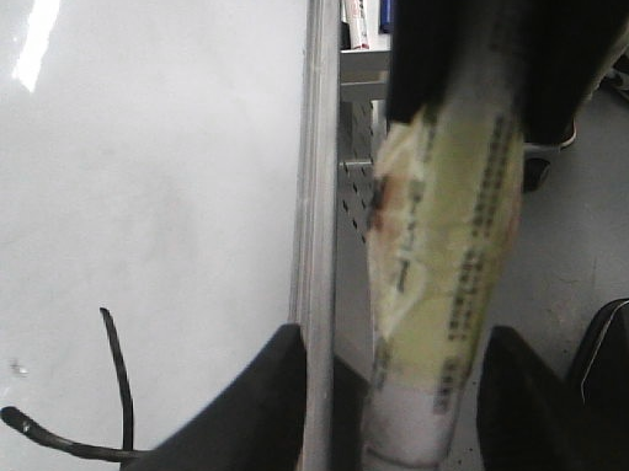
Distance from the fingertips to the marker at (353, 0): forty-four centimetres.
